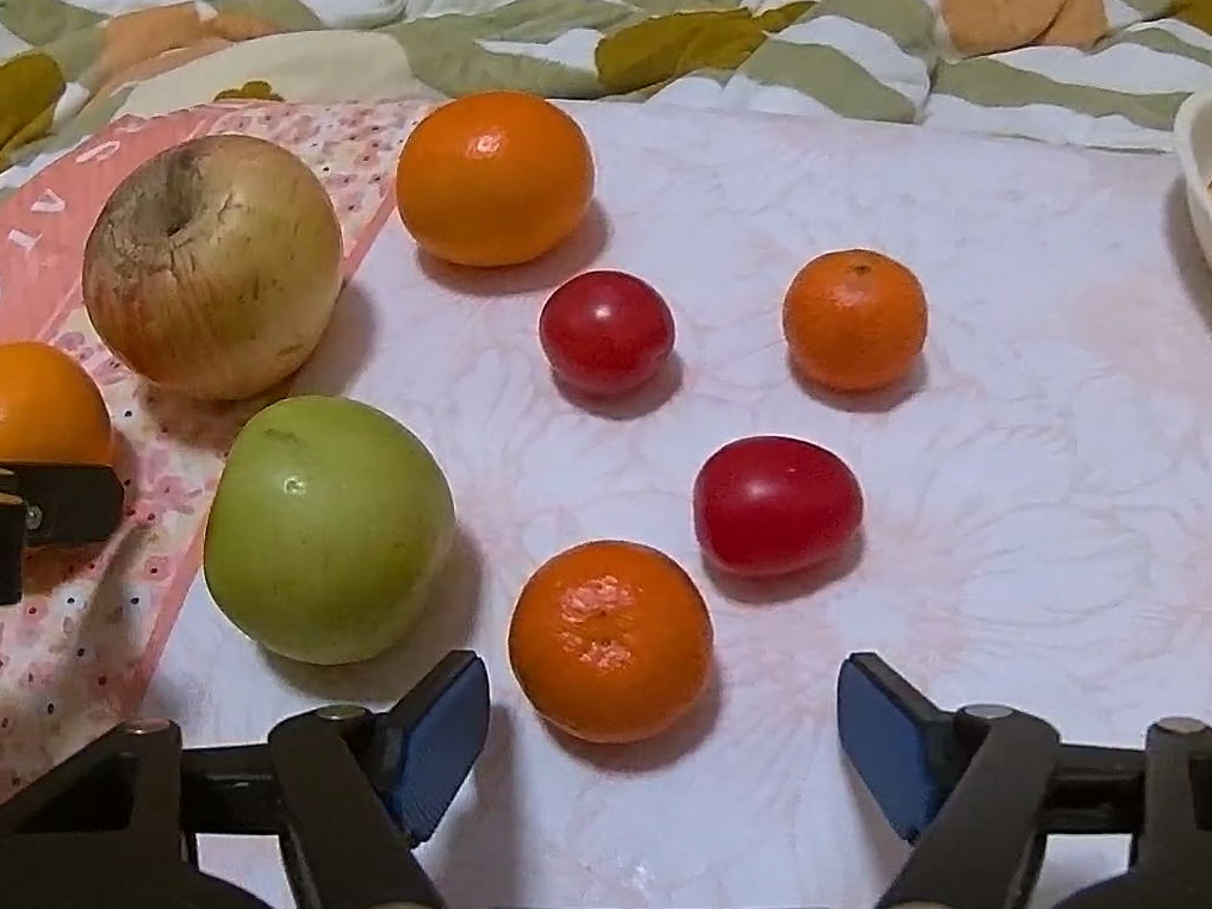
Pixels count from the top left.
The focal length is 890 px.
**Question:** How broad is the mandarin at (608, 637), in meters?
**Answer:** 0.036 m.

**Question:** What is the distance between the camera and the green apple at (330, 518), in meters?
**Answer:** 0.151 m.

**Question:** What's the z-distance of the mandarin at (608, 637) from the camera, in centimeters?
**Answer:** 14.9 cm.

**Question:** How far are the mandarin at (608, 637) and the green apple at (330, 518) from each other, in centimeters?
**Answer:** 5.3 cm.

